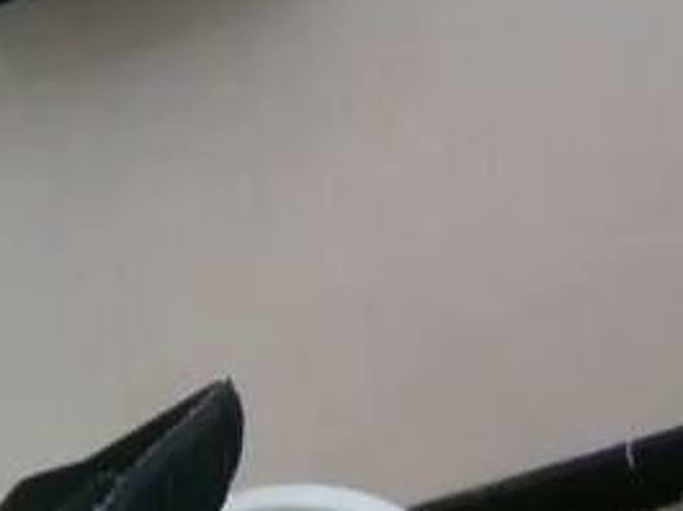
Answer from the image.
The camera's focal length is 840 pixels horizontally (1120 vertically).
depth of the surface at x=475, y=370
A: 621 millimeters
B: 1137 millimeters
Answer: A: 621 millimeters
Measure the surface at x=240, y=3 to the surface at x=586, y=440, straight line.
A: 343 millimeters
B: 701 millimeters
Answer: A: 343 millimeters
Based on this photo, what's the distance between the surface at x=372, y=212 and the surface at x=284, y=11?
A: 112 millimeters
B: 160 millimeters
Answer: A: 112 millimeters
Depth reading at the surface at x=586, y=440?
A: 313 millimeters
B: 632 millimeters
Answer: B: 632 millimeters
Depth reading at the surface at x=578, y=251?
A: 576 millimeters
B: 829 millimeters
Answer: A: 576 millimeters
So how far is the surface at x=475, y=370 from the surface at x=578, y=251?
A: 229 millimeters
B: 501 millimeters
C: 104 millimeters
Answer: C: 104 millimeters
